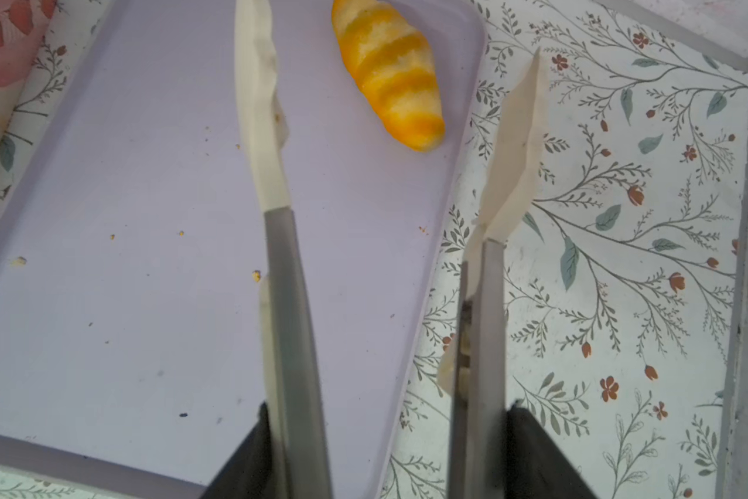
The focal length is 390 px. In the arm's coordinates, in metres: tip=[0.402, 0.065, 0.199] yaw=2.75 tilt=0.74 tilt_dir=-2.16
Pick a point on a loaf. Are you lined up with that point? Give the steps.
Loaf: at (386, 50)
Where the gripper would land if lowered vertically: (349, 357)
Offset right in the image: about 0.019 m
Offset up in the image: about 0.196 m
Image right, in the arm's axes = (cos(yaw), sin(yaw)) = (cos(2.75), sin(2.75)) = (-0.924, 0.382)
Image up, in the arm's axes = (-sin(yaw), cos(yaw)) = (-0.382, -0.924)
Move = offset right * image right + offset up * image up = 0.019 * (-0.924, 0.382) + 0.196 * (-0.382, -0.924) = (-0.092, -0.174) m
New position = tip + move = (0.402, 0.065) + (-0.092, -0.174) = (0.310, -0.109) m
Length of the move = sqrt((-0.092)^2 + (-0.174)^2) = 0.197 m
Lined up (within 0.02 m)? 0.197 >= 0.02, so no
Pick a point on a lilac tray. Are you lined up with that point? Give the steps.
Lilac tray: at (89, 377)
Where the gripper would land if lowered vertically: (349, 357)
Offset right in the image: about -0.156 m
Offset up in the image: about -0.008 m
Image right, in the arm's axes = (cos(yaw), sin(yaw)) = (cos(2.75), sin(2.75)) = (-0.924, 0.382)
Image up, in the arm's axes = (-sin(yaw), cos(yaw)) = (-0.382, -0.924)
Move = offset right * image right + offset up * image up = -0.156 * (-0.924, 0.382) + (-0.008) * (-0.382, -0.924) = (0.147, -0.052) m
New position = tip + move = (0.402, 0.065) + (0.147, -0.052) = (0.549, 0.013) m
Length of the move = sqrt(0.147^2 + (-0.052)^2) = 0.156 m
Lined up (within 0.02 m)? 0.156 >= 0.02, so no
